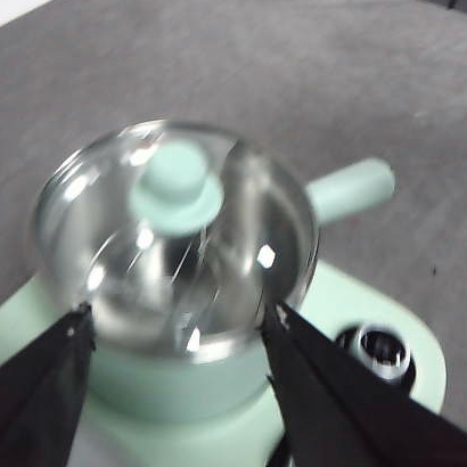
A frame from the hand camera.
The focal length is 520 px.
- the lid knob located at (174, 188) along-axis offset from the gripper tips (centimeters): 14.0
